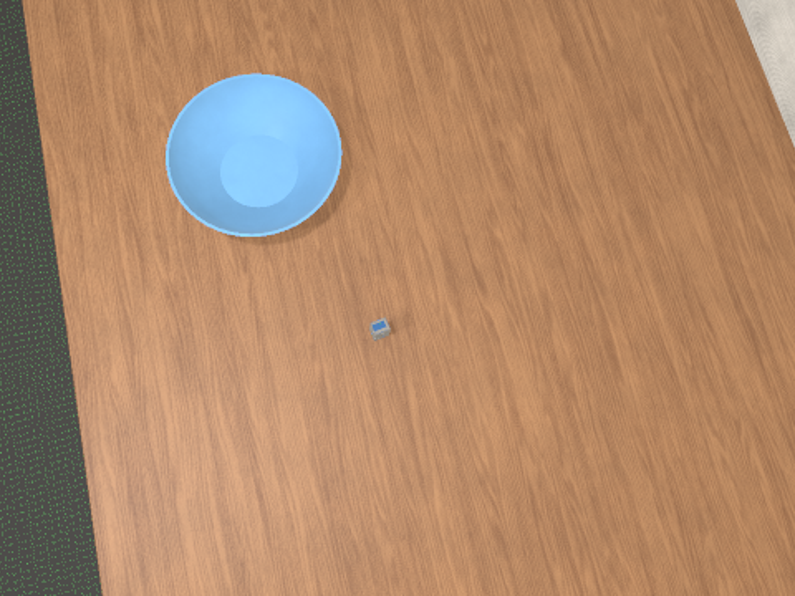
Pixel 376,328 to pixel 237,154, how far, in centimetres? 34.7
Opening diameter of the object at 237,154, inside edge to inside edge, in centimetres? 24.1
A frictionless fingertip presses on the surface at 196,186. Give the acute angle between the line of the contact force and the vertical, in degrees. 43
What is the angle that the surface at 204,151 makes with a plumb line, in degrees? 50
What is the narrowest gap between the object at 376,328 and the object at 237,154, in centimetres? 16.9
